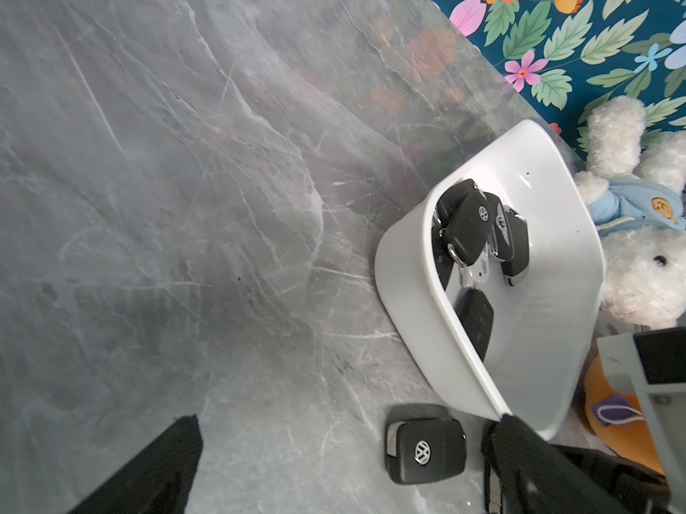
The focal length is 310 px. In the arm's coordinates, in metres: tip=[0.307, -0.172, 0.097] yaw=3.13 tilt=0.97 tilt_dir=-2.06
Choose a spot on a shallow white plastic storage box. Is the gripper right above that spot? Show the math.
Shallow white plastic storage box: at (559, 284)
Going straight down, the gripper lands at: (263, 410)
Gap right in the image ~ 0.288 m
Gap up in the image ~ 0.098 m
Image right, in the arm's axes = (cos(yaw), sin(yaw)) = (cos(3.13), sin(3.13)) = (-1.000, 0.012)
Image up, in the arm's axes = (-sin(yaw), cos(yaw)) = (-0.012, -1.000)
Move = gap right * image right + gap up * image up = 0.288 * (-1.000, 0.012) + 0.098 * (-0.012, -1.000) = (-0.289, -0.095) m
New position = tip + move = (0.307, -0.172) + (-0.289, -0.095) = (0.018, -0.267) m
Distance to move = sqrt((-0.289)**2 + (-0.095)**2) = 0.304 m
Lined up (within 0.02 m)? 0.304 >= 0.02, so no
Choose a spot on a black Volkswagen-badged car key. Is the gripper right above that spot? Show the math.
Black Volkswagen-badged car key: at (465, 235)
Going straight down, the gripper lands at: (263, 410)
Gap right in the image ~ 0.135 m
Gap up in the image ~ 0.113 m
Image right, in the arm's axes = (cos(yaw), sin(yaw)) = (cos(3.13), sin(3.13)) = (-1.000, 0.012)
Image up, in the arm's axes = (-sin(yaw), cos(yaw)) = (-0.012, -1.000)
Move = gap right * image right + gap up * image up = 0.135 * (-1.000, 0.012) + 0.113 * (-0.012, -1.000) = (-0.136, -0.111) m
New position = tip + move = (0.307, -0.172) + (-0.136, -0.111) = (0.171, -0.283) m
Distance to move = sqrt((-0.136)**2 + (-0.111)**2) = 0.176 m
Lined up (within 0.02 m)? 0.176 >= 0.02, so no
